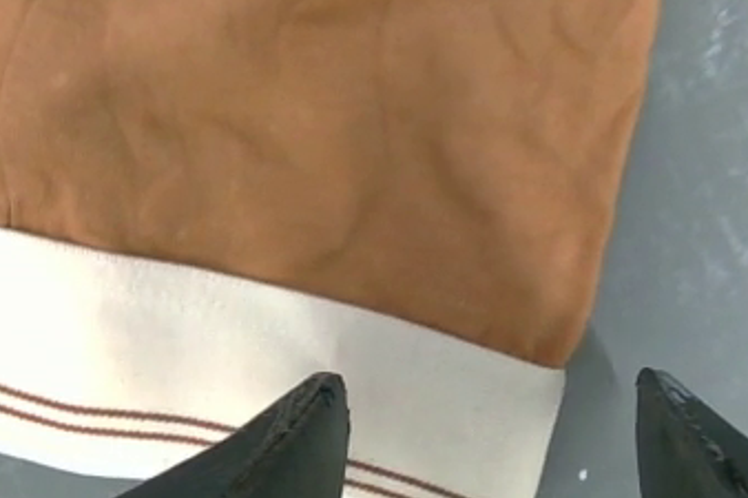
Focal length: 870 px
How far apart sideways are the gripper tips and the tan cloth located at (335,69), and in what direction? No need to be exact. Tell me briefly.
That's 1 inch to the left.

Is the gripper going to be short of the tan cloth even after moving 0.73 inches in the direction it points?
yes

